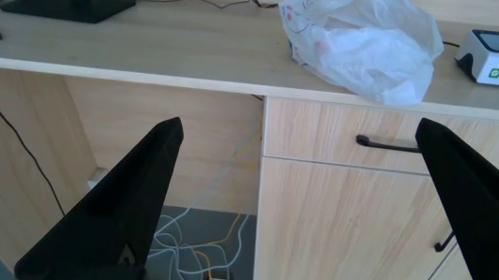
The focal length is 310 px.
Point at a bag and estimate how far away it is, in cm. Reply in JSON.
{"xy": [366, 39], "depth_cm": 42.8}
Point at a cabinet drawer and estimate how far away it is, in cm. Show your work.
Position in the image: (353, 223)
Edges: (257, 224), (446, 237)
Size in pixels = sqrt((446 - 257)**2 + (237 - 224)**2) = 189 px
Physical size ~ 41.4 cm
Depth = focal length * physical size / size in pixels = 310 * 41.4 / 189 = 67.9 cm
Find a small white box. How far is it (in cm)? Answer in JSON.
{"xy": [495, 58], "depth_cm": 52.7}
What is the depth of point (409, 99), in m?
0.44
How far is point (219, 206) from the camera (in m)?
1.38
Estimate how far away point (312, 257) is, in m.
0.76
